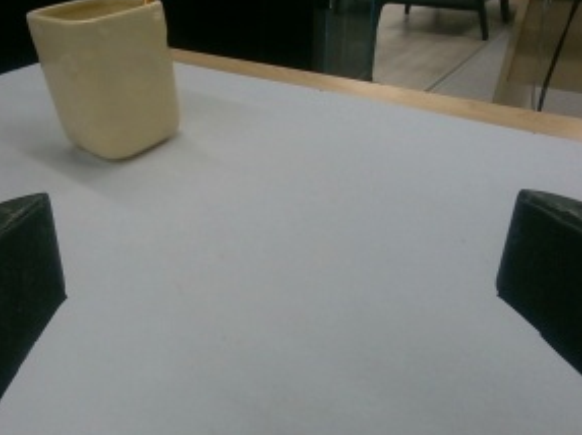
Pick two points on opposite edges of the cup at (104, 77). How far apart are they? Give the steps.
True size ~ 9.8 cm
Edge pixels: (52, 93), (171, 57)
Size in the image = sqrt((171 - 52)**2 + (93 - 57)**2) = 124 px
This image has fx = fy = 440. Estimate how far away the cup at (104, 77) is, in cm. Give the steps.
Distance = focal length * true size / size in the image = 440 * 9.8 / 124 = 34.8 cm
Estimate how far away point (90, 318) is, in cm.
23.0
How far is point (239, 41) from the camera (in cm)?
147.7
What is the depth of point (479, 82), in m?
2.361
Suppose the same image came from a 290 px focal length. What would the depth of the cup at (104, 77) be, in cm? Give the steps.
Distance = focal length * true size / size in the image = 290 * 9.8 / 124 = 22.9 cm
